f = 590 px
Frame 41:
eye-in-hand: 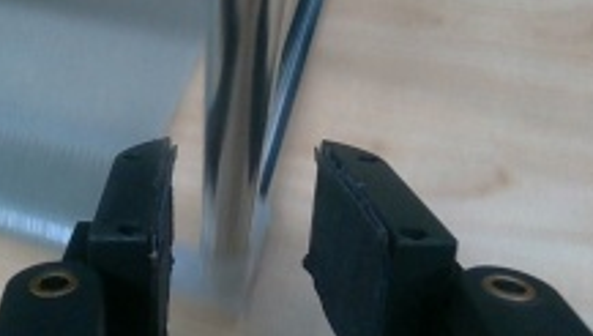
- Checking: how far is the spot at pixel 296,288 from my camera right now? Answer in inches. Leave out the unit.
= 5.7
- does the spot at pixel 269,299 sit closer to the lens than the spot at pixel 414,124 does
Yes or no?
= Yes.
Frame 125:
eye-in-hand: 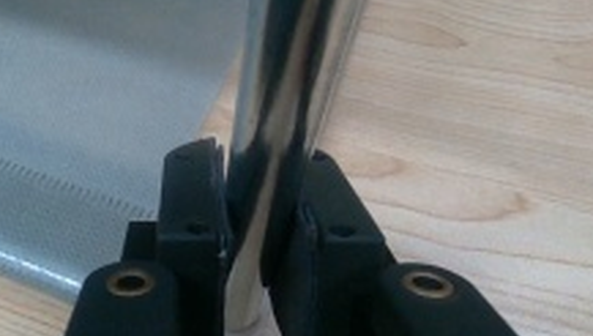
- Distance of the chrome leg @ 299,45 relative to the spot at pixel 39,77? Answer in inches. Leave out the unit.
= 5.2
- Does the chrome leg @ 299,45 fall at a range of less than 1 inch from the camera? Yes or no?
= No.
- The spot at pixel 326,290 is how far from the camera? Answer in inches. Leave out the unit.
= 3.1
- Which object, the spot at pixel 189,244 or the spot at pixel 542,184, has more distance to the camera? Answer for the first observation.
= spot at pixel 542,184
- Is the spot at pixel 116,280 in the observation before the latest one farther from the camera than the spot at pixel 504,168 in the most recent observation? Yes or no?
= No.
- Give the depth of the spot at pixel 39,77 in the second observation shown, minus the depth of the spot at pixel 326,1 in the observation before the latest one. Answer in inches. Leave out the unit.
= -1.4
